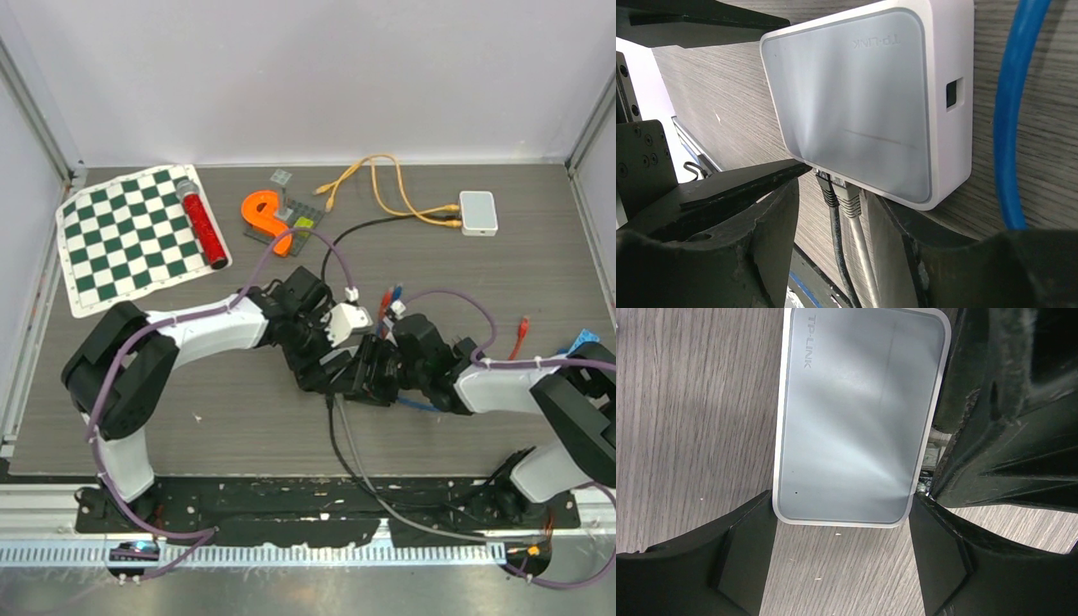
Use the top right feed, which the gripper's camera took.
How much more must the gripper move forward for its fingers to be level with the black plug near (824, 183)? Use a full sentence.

Moving straight along its axis, the tool tip reaches the level of the black plug near (824, 183) after 0.7 cm.

